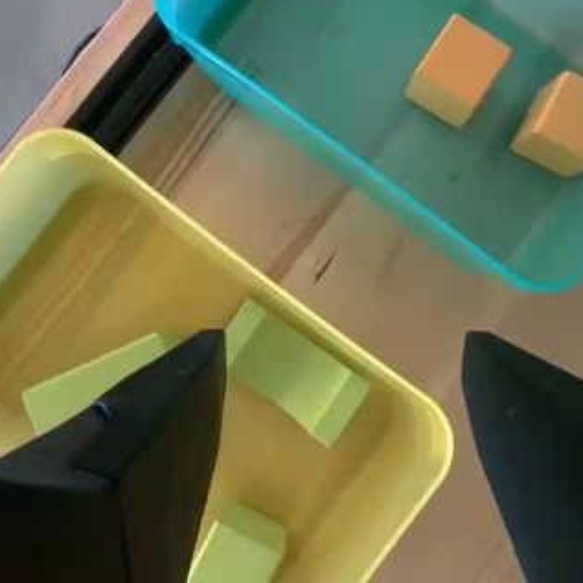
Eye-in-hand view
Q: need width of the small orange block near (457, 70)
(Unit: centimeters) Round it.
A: Approx. 3 cm
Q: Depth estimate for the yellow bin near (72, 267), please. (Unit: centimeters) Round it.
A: Approx. 27 cm
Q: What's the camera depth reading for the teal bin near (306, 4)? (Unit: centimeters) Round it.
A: Approx. 28 cm
